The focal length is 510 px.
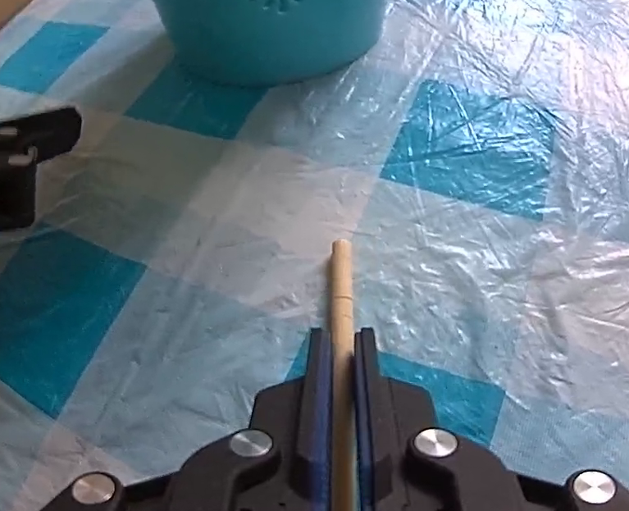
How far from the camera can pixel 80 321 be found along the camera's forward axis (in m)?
0.142

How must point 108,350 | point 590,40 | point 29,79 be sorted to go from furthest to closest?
point 29,79 → point 590,40 → point 108,350

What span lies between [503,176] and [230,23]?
0.360ft

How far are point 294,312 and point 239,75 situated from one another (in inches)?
4.00

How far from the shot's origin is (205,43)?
17.8 cm

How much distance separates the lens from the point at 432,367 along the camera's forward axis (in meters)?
0.126

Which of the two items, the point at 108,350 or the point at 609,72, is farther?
the point at 609,72

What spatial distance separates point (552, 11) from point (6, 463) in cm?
28.6

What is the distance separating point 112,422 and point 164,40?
17.5cm

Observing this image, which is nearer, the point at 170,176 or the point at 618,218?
the point at 618,218

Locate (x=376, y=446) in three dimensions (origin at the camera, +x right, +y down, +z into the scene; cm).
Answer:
(1.0, 3.2, 8.1)

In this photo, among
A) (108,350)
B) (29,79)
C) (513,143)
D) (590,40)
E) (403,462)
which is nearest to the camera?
(403,462)

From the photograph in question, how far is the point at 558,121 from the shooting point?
6.60 inches

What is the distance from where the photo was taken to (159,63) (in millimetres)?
209

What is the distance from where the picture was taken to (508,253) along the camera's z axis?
0.142m

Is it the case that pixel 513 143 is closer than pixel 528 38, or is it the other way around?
pixel 513 143

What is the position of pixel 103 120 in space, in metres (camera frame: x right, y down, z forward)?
(-0.089, -0.055, 0.192)

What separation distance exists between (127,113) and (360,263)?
11.8 centimetres

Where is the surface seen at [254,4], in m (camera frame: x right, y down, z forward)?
(-0.022, -0.086, 0.157)

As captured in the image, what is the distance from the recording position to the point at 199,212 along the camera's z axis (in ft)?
0.528

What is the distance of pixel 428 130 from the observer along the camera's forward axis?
17.1cm

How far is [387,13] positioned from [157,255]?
0.151 m

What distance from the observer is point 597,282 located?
0.132 meters
